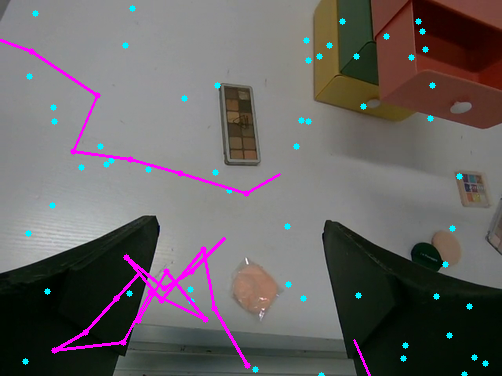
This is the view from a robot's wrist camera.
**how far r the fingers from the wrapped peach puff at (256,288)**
27.1 centimeters

